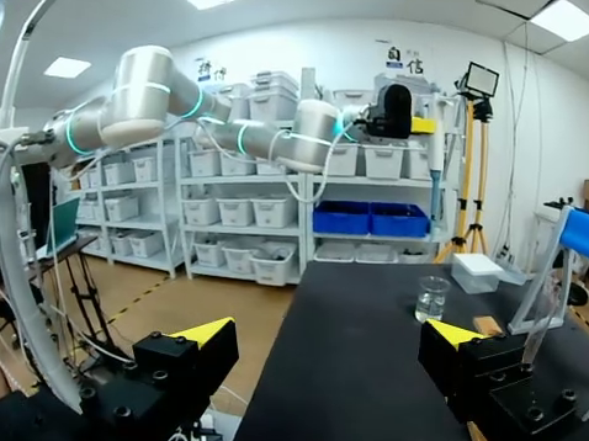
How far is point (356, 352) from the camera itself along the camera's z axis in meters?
0.393

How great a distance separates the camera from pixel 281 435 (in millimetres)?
240

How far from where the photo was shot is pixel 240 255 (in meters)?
2.148

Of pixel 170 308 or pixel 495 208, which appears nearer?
pixel 170 308

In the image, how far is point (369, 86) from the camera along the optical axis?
2.122m

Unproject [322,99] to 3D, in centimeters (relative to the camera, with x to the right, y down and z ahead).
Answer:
(22.8, -112.6, 221.8)

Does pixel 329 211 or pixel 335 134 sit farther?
pixel 329 211

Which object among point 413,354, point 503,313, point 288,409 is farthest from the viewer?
point 503,313

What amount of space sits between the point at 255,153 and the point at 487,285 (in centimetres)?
69.5

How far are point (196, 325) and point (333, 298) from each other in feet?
4.719

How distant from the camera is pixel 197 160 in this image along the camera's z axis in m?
2.160

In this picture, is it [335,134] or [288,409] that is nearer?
[288,409]

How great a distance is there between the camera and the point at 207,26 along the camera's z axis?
84.51 inches

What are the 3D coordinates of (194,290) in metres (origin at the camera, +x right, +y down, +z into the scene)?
(-0.917, 0.607, 2.159)

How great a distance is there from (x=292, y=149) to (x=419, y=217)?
1.447 meters

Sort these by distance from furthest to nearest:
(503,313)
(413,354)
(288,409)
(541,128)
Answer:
(541,128), (503,313), (413,354), (288,409)

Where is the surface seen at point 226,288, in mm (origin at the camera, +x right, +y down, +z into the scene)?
(-612, 589, 2182)

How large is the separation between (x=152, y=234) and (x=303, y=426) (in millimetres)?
2913

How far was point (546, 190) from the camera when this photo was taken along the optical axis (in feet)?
5.951

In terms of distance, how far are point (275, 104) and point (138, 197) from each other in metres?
2.242

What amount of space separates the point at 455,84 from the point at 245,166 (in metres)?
1.921

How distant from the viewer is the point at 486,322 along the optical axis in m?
0.293

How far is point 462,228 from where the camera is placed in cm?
159.2
